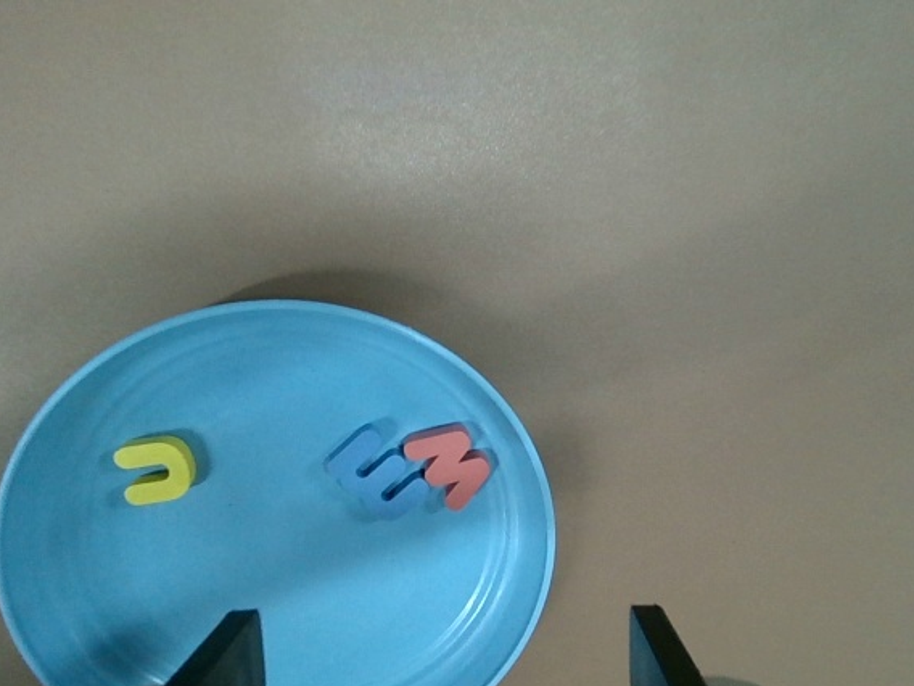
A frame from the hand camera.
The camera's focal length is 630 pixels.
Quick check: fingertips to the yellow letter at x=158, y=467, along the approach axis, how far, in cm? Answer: 7.0 cm
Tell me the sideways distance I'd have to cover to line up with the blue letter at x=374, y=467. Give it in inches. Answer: left: 1.3 in
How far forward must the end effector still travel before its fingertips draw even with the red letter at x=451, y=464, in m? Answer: 0.081 m
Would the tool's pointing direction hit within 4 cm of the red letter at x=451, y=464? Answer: yes
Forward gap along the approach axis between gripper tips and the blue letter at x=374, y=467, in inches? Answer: 3.2 in
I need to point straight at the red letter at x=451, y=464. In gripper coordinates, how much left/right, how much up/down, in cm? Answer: left: 0.3 cm, up: 2.1 cm
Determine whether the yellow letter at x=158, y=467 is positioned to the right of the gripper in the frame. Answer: no
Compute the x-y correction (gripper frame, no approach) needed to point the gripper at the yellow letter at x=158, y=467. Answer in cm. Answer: left: 11.1 cm, up: 2.2 cm
